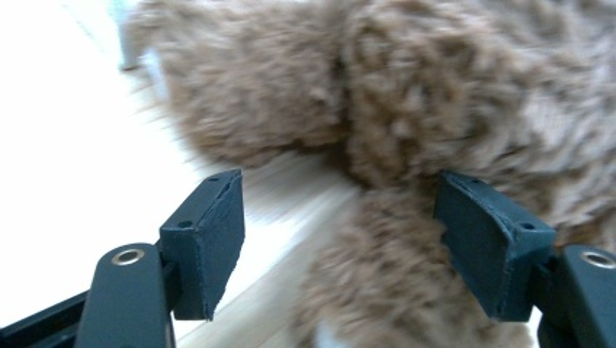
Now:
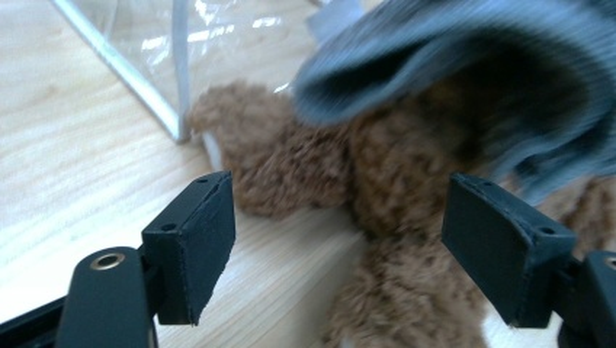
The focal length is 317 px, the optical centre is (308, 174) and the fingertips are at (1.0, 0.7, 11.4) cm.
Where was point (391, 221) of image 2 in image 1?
[396, 163]
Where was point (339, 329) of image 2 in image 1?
[315, 310]
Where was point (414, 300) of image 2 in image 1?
[428, 270]
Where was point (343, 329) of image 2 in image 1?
[321, 310]
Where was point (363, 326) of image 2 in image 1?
[351, 306]
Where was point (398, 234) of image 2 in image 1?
[405, 182]
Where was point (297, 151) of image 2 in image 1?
[264, 61]
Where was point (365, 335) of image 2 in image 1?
[352, 319]
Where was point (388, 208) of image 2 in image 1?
[393, 141]
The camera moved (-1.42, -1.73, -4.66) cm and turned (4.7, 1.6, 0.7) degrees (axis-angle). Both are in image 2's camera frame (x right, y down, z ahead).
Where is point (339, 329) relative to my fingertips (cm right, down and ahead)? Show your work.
In image 1: (315, 310)
Lens distortion: small
Without the rotation = (315, 310) rotated by (-4.7, -1.6, -0.7) degrees = (308, 342)
Disparity in x = 308 - 339 = -31 px
Pixels from centre = 308 - 308 = 0 px
Depth = (focal length · move right - pixels from centre · move ahead) / disparity = (317 · (-1.42) - 0 · (-4.66)) / (-31) = (-450.14 - 0) / (-31) = -450.14 / (-31) = 14.5 cm
Right of the camera = (x - centre x) · depth / focal length = (339 - 308) · 14.5 / 317 = 1.4 cm
Down from the camera = (y - centre y) · depth / focal length = (329 - 174) · 14.5 / 317 = 7.1 cm
Offset = (right, down, depth) - fingertips = (1.4, 7.1, 14.5) - (1.0, 0.7, 11.4) = (0.4, 6.4, 3.1) cm
Between the fingers? no
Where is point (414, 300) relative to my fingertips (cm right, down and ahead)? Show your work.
In image 1: (428, 270)
Lens distortion: small
Without the rotation = (428, 270) rotated by (-4.7, -1.6, -0.7) degrees = (423, 297)
Disparity in x = 423 - 414 = 9 px, too small to triangulate
Estimated depth ≈ 15.3 cm
Right of the camera = (x - centre x) · depth / focal length = (414 - 308) · 15.3 / 317 = 5.1 cm
Down from the camera = (y - centre y) · depth / focal length = (300 - 174) · 15.3 / 317 = 6.1 cm
Offset = (right, down, depth) - fingertips = (5.1, 6.1, 15.3) - (1.0, 0.7, 11.4) = (4.1, 5.4, 3.9) cm
Between the fingers? no
